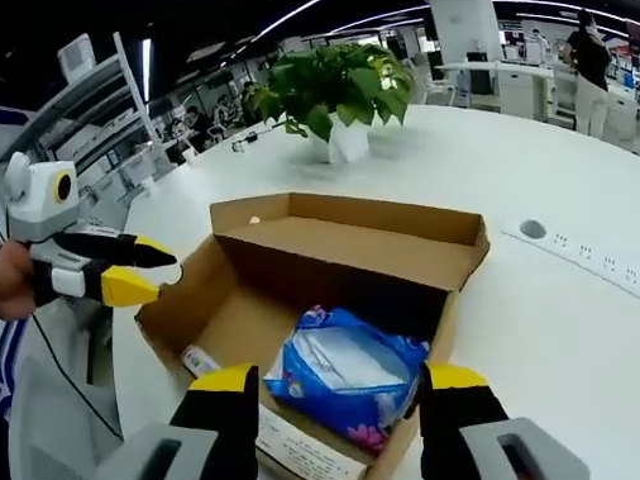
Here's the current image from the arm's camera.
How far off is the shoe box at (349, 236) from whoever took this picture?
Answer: Its depth is about 30.9 cm.
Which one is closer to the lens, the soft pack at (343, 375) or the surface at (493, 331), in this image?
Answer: The soft pack at (343, 375), I think.
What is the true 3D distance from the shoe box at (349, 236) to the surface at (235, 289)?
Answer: Looks like 17.8 cm.
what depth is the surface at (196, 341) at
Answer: Depth: 30.7 cm.
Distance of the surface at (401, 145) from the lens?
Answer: It's roughly 61.0 cm from the lens.
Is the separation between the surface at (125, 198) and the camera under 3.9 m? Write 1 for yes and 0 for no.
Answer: 1
